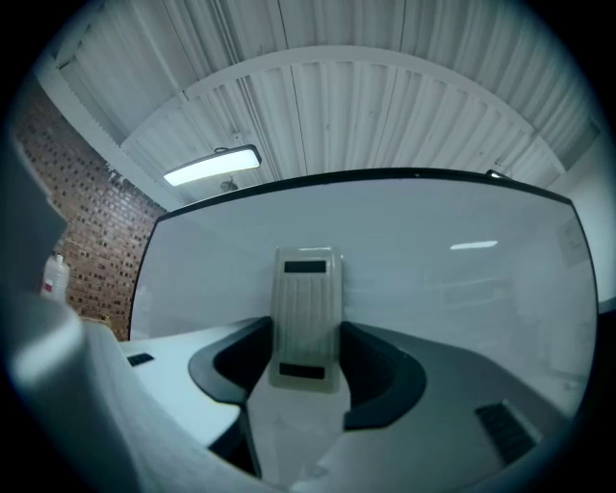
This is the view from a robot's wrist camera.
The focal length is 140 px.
Q1. Has pixel (273, 298) got more than 5cm of space between it and the camera?
A1. Yes.

Q2. distance pixel (295, 155) and pixel (273, 298)
In cm, please. A rough figure will do. Just the number.
A2. 166

Q3. If you measured straight from pixel (245, 122) to pixel (212, 187) with a ruler, what would you get, in cm? A rough figure will do. Just the number.
A3. 129

Q4. Which is nearer to the camera, would you say: pixel (362, 116) or pixel (236, 330)?
A4. pixel (236, 330)

Q5. Give me the range from the camera to pixel (253, 141). In cm, please. A rough figure will do. Just the number.
A5. 127

Q6. From the camera, how far is pixel (295, 155), in cm? A rough figure will do. Just the number.
A6. 143

Q7. Where along the depth axis is pixel (245, 122), counting from the camera, in cm? A rough figure will do. Just the number.
A7. 108

Q8. From pixel (236, 330), how far is pixel (253, 141), in cm? A rough figure will do. Just the number.
A8. 170

